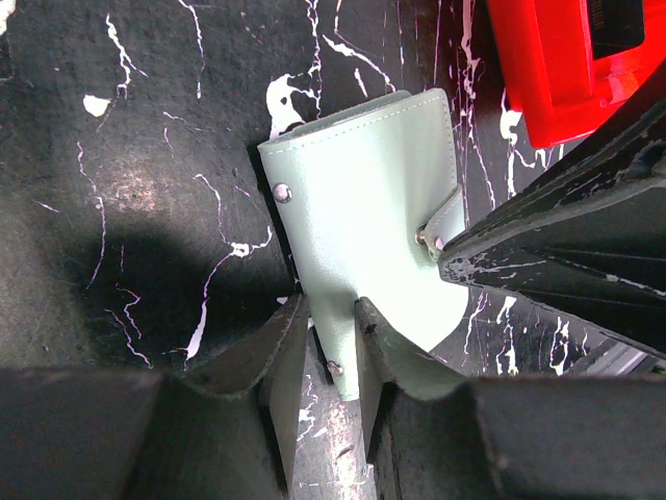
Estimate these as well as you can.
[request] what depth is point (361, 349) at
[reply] 5.2 inches
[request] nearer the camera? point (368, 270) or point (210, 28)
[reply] Point (210, 28)
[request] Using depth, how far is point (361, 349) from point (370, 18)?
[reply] 4.8 inches
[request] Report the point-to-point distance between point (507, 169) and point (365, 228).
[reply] 4.5 inches
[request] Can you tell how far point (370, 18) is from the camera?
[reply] 6.0 inches
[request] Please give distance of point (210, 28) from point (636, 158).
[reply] 4.7 inches
